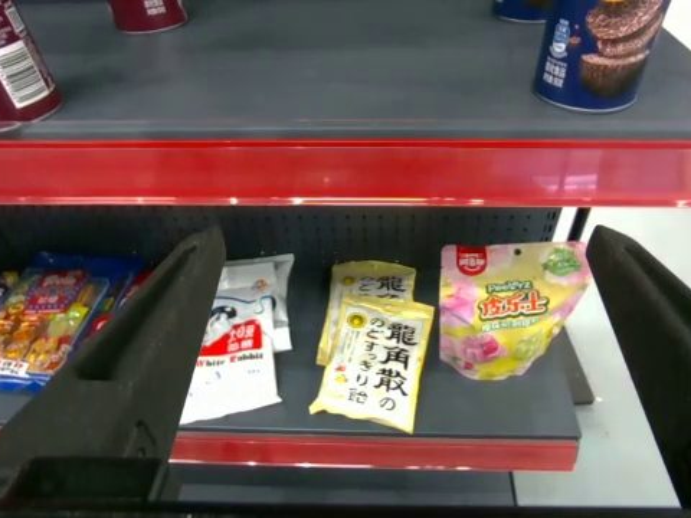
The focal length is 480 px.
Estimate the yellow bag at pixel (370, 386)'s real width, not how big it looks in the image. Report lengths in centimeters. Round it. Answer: That'd be about 12cm.
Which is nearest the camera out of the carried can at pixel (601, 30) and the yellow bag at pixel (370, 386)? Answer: The carried can is closer to the camera.
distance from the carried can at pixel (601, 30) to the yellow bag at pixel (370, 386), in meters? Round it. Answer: It's about 0.48m.
